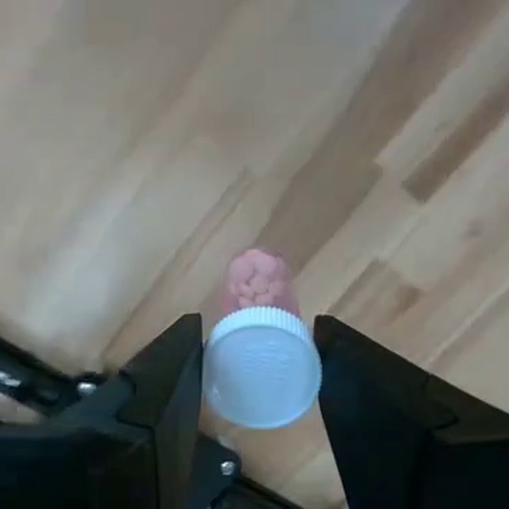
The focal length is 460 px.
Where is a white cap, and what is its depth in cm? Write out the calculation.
Pixel: (263, 362)
Endpoints: (262, 307), (262, 427)
Size in pixels = 427 - 307 = 120 px
Physical size ~ 2.6 cm
Depth = focal length * physical size / size in pixels = 460 * 2.6 / 120 = 10.0 cm
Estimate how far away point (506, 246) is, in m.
0.292
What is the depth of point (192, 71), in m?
0.239
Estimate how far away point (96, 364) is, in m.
0.295
